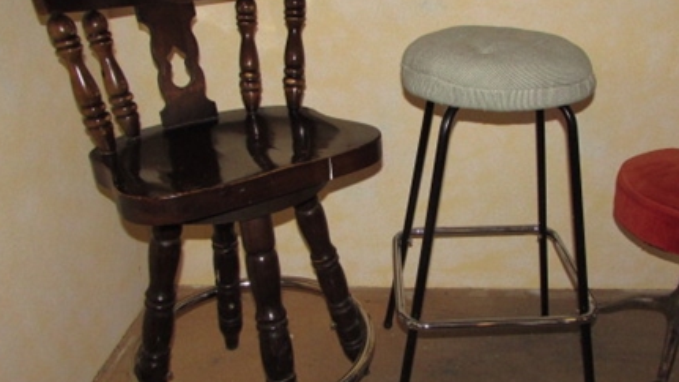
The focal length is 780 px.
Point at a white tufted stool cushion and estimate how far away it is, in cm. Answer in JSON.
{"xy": [497, 70], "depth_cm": 133.8}
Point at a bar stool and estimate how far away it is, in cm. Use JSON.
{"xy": [495, 89], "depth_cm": 132.3}
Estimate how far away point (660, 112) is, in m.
1.92
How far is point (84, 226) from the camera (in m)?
1.76
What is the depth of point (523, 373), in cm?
185.2
